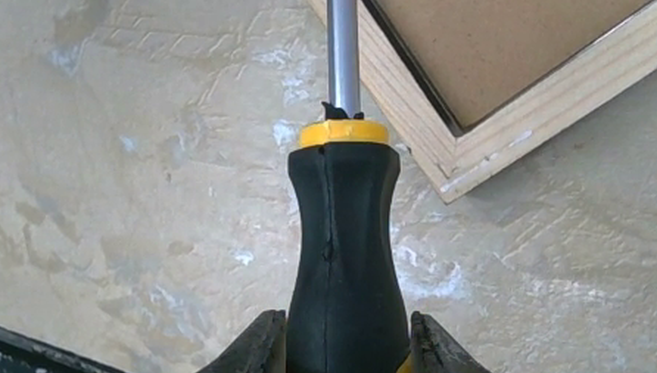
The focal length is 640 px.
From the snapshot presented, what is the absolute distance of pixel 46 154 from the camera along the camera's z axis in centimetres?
29.8

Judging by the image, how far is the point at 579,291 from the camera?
200 mm

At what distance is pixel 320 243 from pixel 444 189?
8.7 cm

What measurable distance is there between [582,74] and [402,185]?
0.237ft

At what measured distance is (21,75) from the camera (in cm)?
29.7

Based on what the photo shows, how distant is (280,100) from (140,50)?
0.067m

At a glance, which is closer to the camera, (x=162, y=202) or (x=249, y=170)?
(x=249, y=170)

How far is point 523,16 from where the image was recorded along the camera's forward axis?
0.605 feet

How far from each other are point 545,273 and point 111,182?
7.31 inches

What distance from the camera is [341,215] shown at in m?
0.116

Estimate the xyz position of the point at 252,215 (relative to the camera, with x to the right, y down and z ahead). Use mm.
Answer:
(-29, 12, 252)

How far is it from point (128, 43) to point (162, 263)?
0.302 ft

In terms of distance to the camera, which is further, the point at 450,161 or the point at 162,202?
the point at 162,202

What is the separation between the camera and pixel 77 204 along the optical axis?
29.5 centimetres

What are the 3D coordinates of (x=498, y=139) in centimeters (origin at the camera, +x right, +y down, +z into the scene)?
(5.0, -1.4, 18.4)

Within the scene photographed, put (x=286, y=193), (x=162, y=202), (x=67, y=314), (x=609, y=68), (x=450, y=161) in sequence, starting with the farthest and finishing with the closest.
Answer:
(x=67, y=314) > (x=162, y=202) > (x=286, y=193) > (x=450, y=161) > (x=609, y=68)

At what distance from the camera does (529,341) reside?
210 mm

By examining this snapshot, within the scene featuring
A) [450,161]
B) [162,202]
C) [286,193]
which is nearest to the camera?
[450,161]

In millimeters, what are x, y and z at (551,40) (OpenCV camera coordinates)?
(64, -42, 182)

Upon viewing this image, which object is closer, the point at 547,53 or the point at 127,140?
the point at 547,53

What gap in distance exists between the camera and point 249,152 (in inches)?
9.75

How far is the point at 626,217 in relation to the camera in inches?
7.46

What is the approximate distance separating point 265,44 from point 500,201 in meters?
0.101
